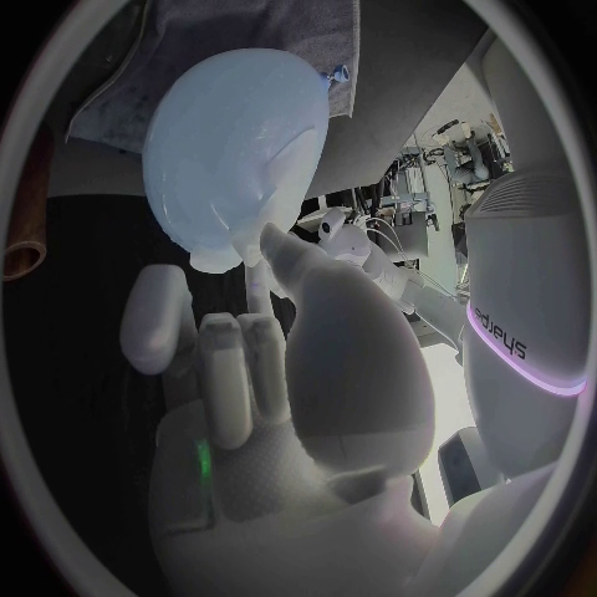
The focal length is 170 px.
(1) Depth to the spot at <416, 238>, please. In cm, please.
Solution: 116.7 centimetres
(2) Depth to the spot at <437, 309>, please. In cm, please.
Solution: 40.0 centimetres
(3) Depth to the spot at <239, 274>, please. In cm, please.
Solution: 124.3 centimetres
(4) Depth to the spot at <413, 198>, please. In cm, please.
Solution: 104.3 centimetres
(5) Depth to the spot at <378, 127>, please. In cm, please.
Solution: 25.0 centimetres
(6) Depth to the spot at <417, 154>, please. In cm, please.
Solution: 94.6 centimetres
